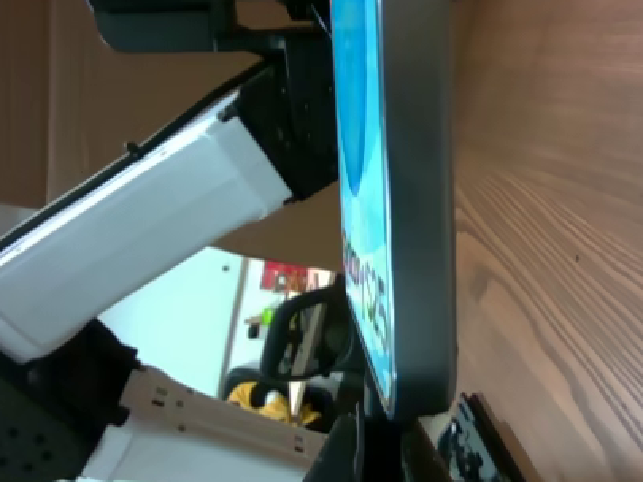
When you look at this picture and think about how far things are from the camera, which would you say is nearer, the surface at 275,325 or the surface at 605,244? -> That's the surface at 605,244.
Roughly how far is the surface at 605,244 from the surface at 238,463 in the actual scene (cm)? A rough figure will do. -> It comes to 33cm.
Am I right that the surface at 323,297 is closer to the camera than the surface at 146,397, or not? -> No.
